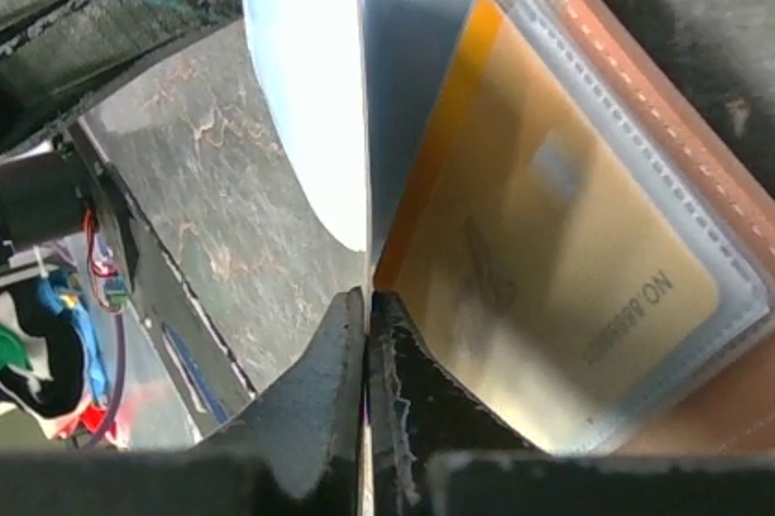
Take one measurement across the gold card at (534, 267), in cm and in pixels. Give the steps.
Real span ≈ 5.6 cm
Opposite edges: (425, 131), (632, 390)
Span in the image = sqrt((632 - 425)^2 + (390 - 131)^2) = 332 px
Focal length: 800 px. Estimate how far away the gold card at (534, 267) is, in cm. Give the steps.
Depth = focal length * real span / span in the image = 800 * 5.6 / 332 = 13.5 cm
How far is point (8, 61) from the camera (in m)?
0.196
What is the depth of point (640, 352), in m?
0.112
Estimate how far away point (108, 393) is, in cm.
98.1
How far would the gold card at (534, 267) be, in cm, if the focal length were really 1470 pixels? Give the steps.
Depth = focal length * real span / span in the image = 1470 * 5.6 / 332 = 24.8 cm
